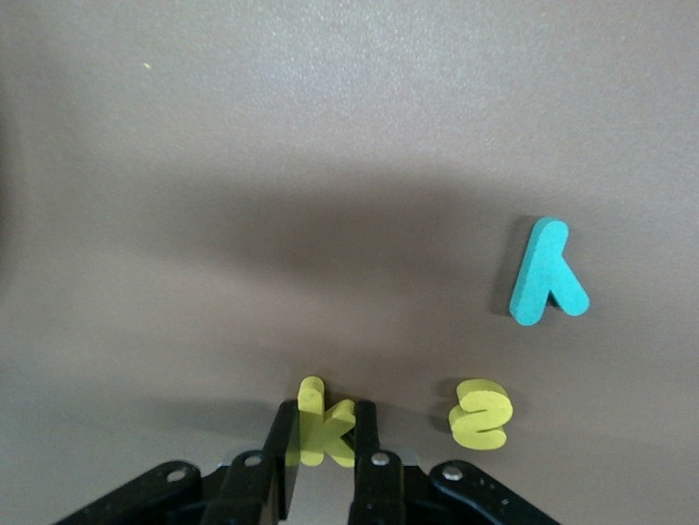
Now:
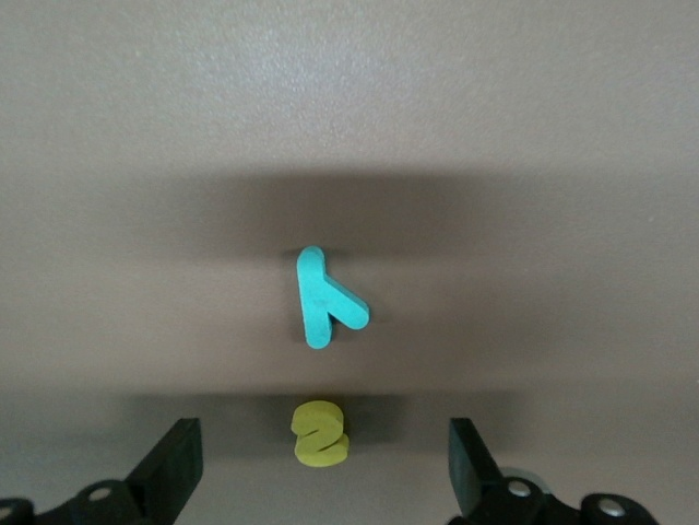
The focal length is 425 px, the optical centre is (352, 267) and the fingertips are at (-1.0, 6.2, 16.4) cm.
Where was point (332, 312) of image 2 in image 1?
[554, 291]
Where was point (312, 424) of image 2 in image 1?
[483, 402]
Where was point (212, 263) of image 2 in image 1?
[440, 206]
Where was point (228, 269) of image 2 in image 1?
[454, 217]
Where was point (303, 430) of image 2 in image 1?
[471, 406]
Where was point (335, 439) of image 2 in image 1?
[500, 423]
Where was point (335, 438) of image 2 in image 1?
[500, 422]
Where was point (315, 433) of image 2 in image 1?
[481, 413]
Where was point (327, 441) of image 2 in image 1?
[490, 424]
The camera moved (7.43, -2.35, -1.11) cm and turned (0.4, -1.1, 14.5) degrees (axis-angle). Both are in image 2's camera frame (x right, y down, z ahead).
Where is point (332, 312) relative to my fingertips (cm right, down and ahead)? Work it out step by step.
Match in image 1: (554, 291)
Lens distortion: small
With the camera's turn undone = (554, 291) rotated by (-0.4, 1.1, -14.5) degrees = (564, 241)
Parallax in x = 564 - 332 = 232 px
Pixels from centre = 564 - 352 = 212 px
Depth = (focal length * move right - pixels from centre * move ahead) / parallax = (425 * 7.43 - 212 * (-1.11)) / 232 = (3157.75 - (-235.32)) / 232 = 3393.07 / 232 = 14.6 cm
Right of the camera = (x - centre x) * depth / focal length = (332 - 352) * 14.6 / 425 = -0.7 cm
Down from the camera = (y - centre y) * depth / focal length = (312 - 267) * 14.6 / 425 = 1.5 cm
From the fingertips = (right, down, depth) - fingertips = (-0.7, 1.5, 14.6) - (-1.0, 6.2, 16.4) = (0.3, -4.7, -1.8) cm
Between the fingers? no
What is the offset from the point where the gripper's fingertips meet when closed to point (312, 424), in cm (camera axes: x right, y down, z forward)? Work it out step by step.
Match in image 1: (483, 402)
Lens distortion: small
With the camera's turn undone = (483, 402) rotated by (-0.4, 1.1, -14.5) degrees = (523, 368)
Parallax in x = 523 - 312 = 211 px
Pixels from centre = 523 - 352 = 171 px
Depth = (focal length * move right - pixels from centre * move ahead) / parallax = (425 * 7.43 - 171 * (-1.11)) / 211 = (3157.75 - (-189.81)) / 211 = 3347.56 / 211 = 15.9 cm
Right of the camera = (x - centre x) * depth / focal length = (312 - 352) * 15.9 / 425 = -1.5 cm
Down from the camera = (y - centre y) * depth / focal length = (424 - 267) * 15.9 / 425 = 5.9 cm
From the fingertips = (right, down, depth) - fingertips = (-1.5, 5.9, 15.9) - (-1.0, 6.2, 16.4) = (-0.5, -0.3, -0.5) cm
Between the fingers? yes
